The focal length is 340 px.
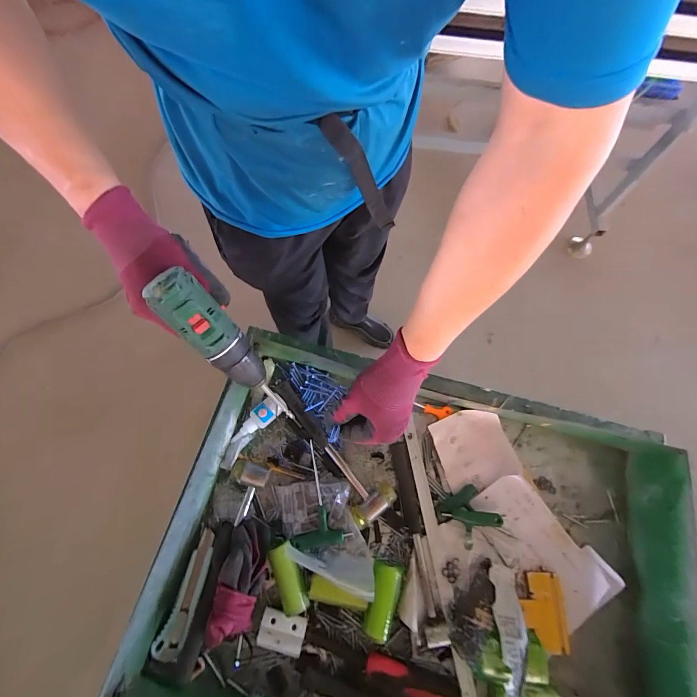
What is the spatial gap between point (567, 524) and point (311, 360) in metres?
0.48

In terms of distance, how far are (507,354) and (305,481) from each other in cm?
92.6

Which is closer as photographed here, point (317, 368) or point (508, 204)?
point (508, 204)

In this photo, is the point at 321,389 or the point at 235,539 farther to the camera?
the point at 321,389

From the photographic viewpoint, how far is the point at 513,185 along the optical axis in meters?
0.27

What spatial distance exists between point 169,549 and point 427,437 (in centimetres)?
40.7

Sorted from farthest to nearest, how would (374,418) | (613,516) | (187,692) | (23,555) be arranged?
(23,555) → (613,516) → (187,692) → (374,418)

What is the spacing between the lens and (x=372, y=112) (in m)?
0.39

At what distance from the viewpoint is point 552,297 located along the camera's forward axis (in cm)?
112.7

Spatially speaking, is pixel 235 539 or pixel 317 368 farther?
pixel 317 368

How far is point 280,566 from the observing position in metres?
0.48

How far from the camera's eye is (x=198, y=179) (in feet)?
1.56

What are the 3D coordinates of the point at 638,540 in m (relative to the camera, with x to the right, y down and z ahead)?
(0.446, 0.296, 0.524)

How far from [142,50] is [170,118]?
0.355 ft

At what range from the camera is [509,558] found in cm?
52.0

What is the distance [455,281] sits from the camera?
31.5 centimetres

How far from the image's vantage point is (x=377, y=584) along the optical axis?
1.541ft

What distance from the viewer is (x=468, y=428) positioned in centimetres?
58.6

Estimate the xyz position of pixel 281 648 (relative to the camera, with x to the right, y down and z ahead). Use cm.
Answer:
(-9.0, 40.7, 46.1)

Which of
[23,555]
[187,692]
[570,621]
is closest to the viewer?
[187,692]

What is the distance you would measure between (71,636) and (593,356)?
1.60m

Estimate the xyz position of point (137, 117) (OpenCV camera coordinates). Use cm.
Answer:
(-57.8, -63.3, 93.3)

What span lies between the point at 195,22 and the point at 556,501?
2.329ft
